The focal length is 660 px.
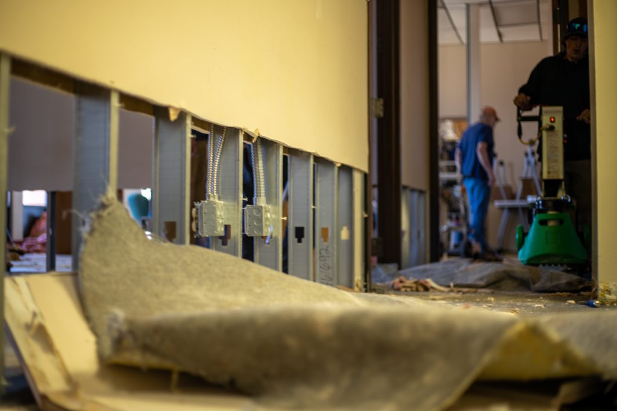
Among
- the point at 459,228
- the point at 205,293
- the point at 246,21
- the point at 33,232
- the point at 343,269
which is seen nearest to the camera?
the point at 205,293

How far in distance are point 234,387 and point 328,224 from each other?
2.22 meters

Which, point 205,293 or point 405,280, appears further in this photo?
point 405,280

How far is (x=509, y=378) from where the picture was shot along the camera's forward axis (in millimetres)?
1246

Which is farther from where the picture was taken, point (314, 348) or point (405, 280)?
point (405, 280)

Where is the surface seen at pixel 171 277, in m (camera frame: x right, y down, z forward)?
(-0.33, 0.17, 1.60)

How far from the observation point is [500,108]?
36.8 feet

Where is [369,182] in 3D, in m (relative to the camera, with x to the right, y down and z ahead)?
(0.38, -0.15, 4.12)

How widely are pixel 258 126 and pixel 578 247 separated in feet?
8.45

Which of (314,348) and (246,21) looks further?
(246,21)

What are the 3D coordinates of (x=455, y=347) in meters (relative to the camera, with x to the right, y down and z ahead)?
(0.25, 0.24, 1.14)

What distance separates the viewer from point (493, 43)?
11.7 metres

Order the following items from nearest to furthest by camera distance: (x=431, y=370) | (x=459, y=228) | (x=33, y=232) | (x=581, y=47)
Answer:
(x=431, y=370) → (x=581, y=47) → (x=33, y=232) → (x=459, y=228)

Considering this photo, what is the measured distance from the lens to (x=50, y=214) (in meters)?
3.73

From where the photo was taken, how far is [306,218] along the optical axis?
3152 mm

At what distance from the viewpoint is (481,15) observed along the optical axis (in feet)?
34.3

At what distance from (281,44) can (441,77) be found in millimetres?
9447

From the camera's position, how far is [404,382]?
3.75 ft

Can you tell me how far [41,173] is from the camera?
3.78m

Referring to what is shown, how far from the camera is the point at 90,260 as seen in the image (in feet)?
5.02

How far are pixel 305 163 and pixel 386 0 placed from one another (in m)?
2.77

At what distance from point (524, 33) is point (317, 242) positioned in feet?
30.8

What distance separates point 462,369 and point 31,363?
854 millimetres
